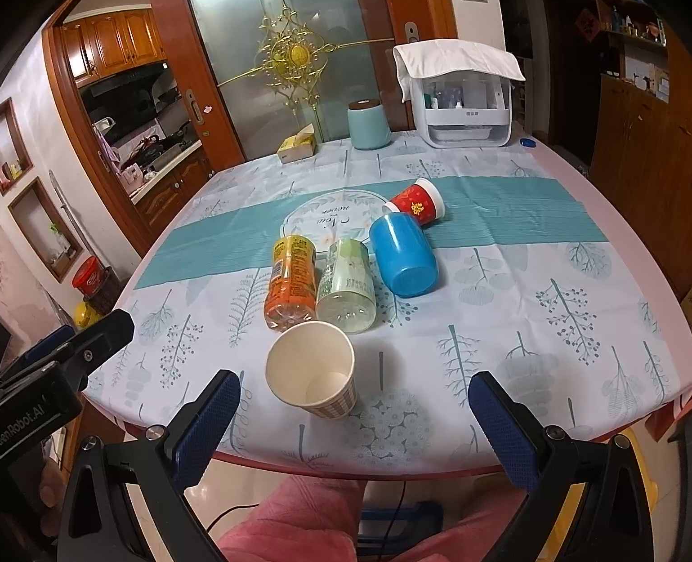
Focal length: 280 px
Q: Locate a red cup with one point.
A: 417,200
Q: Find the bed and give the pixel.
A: This photo doesn't show any bed.
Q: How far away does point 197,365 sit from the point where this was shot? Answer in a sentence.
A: Relative to the camera, point 197,365 sits at a depth of 41.7 cm.
